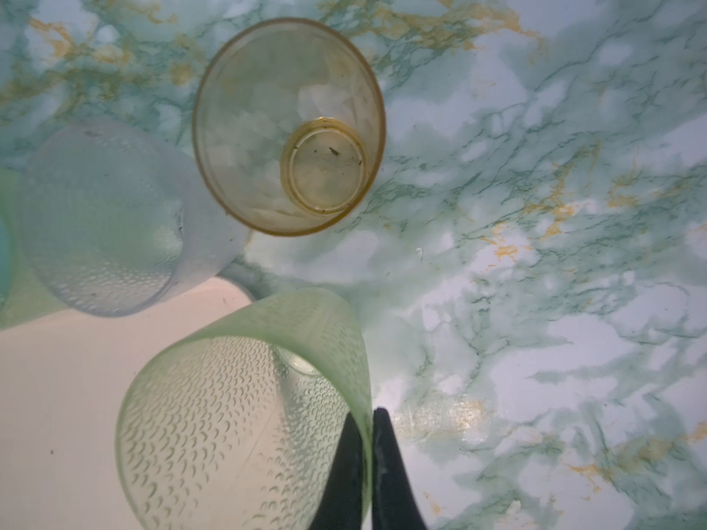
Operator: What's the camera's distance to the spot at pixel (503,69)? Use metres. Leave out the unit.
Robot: 0.170
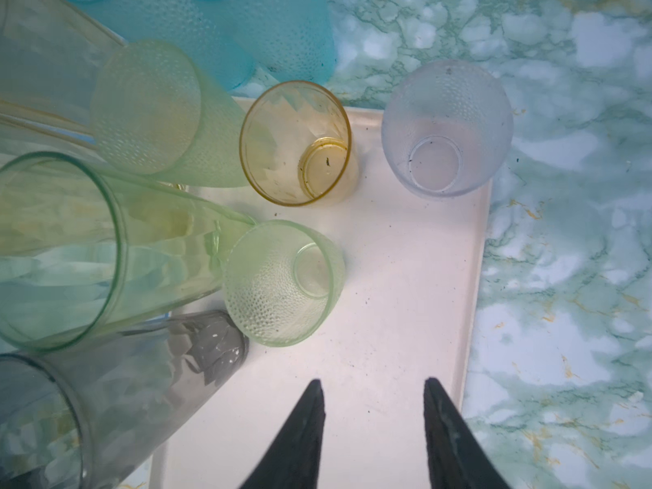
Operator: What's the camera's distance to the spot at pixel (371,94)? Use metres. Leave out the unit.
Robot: 0.238
